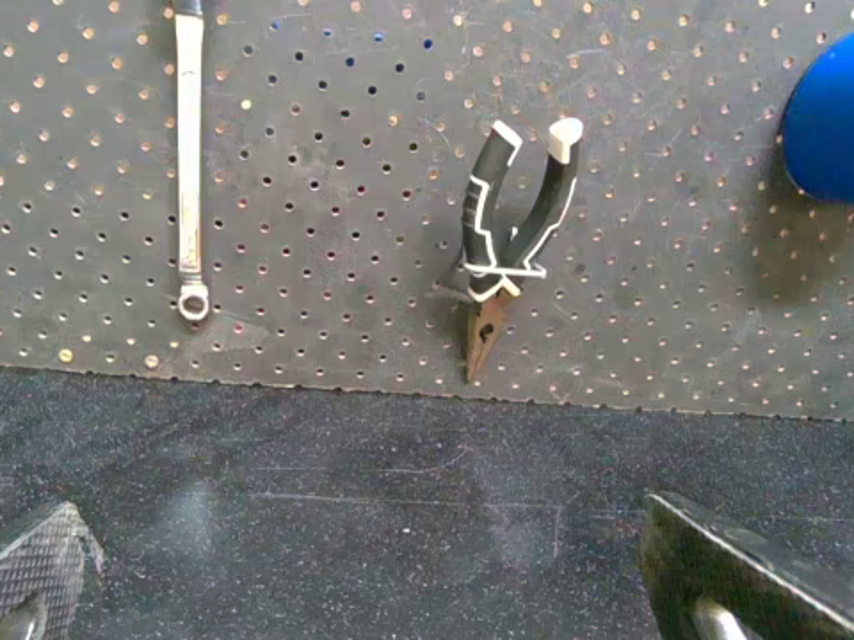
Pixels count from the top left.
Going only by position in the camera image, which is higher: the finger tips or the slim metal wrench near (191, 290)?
In the camera image, the slim metal wrench near (191, 290) appears higher than the finger tips.

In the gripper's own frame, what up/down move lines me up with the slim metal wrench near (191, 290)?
For the arm to point straight at the slim metal wrench near (191, 290), its up/down shift in the tool frame is 60 millimeters down.

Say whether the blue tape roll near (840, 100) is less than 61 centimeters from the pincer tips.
Yep.

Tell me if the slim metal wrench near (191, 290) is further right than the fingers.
Nope.

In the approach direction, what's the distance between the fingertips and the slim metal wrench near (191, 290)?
Only counting the approach direction, the slim metal wrench near (191, 290) is forward of the fingertip plane by 232 millimeters.

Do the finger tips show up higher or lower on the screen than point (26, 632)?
The finger tips are higher in the shot.

